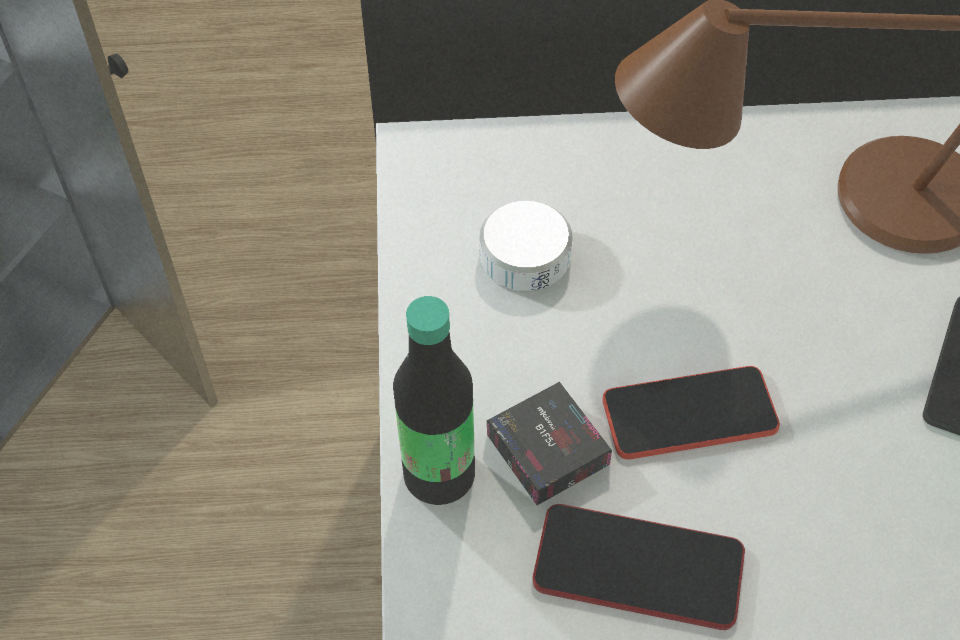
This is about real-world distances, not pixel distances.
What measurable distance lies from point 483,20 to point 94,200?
666mm

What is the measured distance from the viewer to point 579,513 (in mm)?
1077

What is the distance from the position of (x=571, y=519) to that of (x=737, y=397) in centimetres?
18.6

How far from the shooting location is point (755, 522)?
108.0 cm

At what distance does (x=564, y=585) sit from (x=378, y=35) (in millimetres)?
635

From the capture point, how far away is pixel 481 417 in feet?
3.737

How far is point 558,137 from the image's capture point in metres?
1.323

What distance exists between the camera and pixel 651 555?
1.055m

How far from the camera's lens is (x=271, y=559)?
1839 mm

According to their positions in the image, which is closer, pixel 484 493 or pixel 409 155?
pixel 484 493

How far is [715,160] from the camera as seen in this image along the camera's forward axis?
130.4cm

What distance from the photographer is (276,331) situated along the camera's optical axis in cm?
205.8

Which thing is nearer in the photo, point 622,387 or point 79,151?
point 622,387

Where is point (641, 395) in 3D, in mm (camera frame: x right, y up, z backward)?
(139, -65, -1141)

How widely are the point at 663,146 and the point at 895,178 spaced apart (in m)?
0.223

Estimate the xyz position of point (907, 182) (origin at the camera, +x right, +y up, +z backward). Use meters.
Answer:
(0.406, 0.131, -1.262)

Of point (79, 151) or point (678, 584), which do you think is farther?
point (79, 151)
